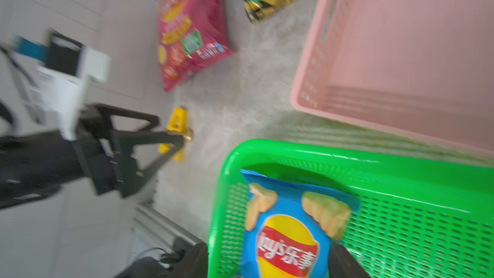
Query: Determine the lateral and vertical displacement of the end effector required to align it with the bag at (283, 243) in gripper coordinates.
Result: right by 18mm, down by 132mm
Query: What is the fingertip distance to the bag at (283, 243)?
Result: 169mm
